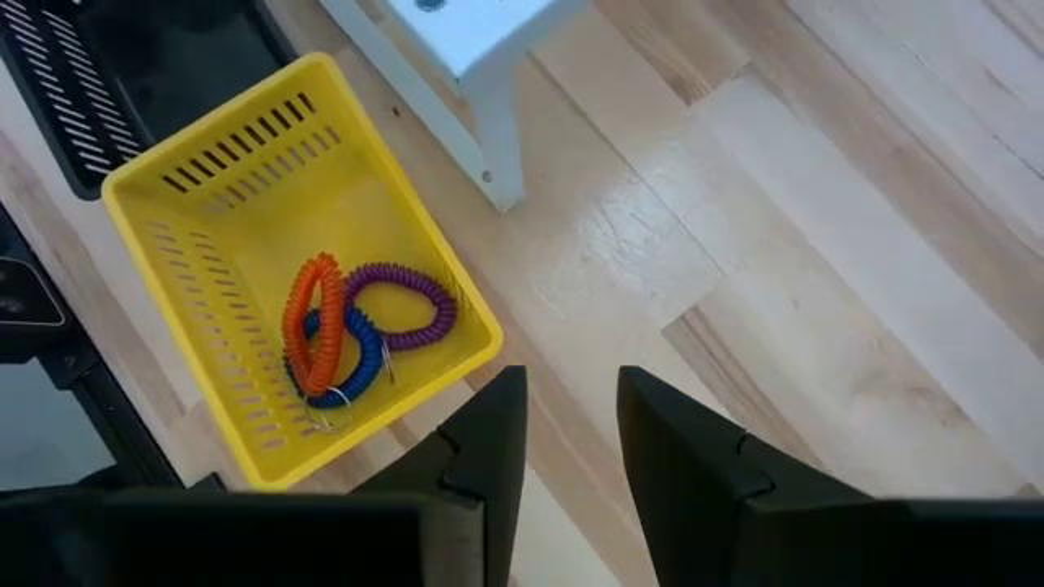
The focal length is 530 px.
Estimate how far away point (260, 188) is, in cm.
27.3
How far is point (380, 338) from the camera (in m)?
0.25
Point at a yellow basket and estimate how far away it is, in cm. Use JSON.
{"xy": [194, 147], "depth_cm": 23.2}
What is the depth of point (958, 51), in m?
0.28
